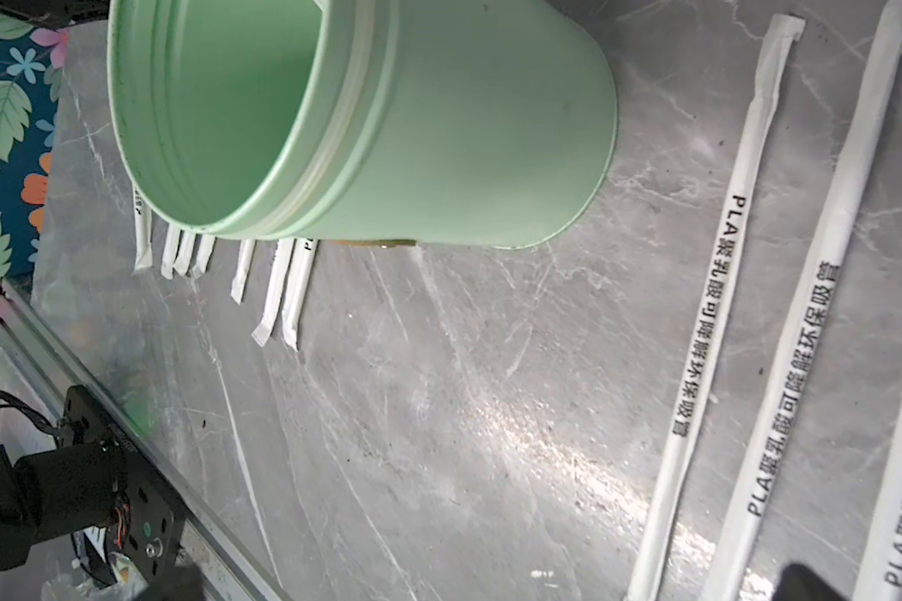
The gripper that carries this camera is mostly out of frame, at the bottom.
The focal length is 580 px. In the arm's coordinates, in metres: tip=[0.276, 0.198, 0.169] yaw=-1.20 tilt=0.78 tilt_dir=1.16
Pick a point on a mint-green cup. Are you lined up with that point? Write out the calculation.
Mint-green cup: at (411, 112)
Where the gripper would land if lowered vertically: (705, 431)
Gap right in the image: about -0.041 m
Gap up in the image: about 0.091 m
Image right, in the arm's axes = (cos(yaw), sin(yaw)) = (cos(-1.20), sin(-1.20)) = (0.362, -0.932)
Image up, in the arm's axes = (-sin(yaw), cos(yaw)) = (0.932, 0.362)
Move = gap right * image right + gap up * image up = -0.041 * (0.362, -0.932) + 0.091 * (0.932, 0.362) = (0.070, 0.071) m
Target = tip + move = (0.276, 0.198) + (0.070, 0.071) = (0.346, 0.269) m
Distance to move = sqrt(0.070^2 + 0.071^2) = 0.100 m
Lined up (within 0.02 m)? 0.100 >= 0.02, so no
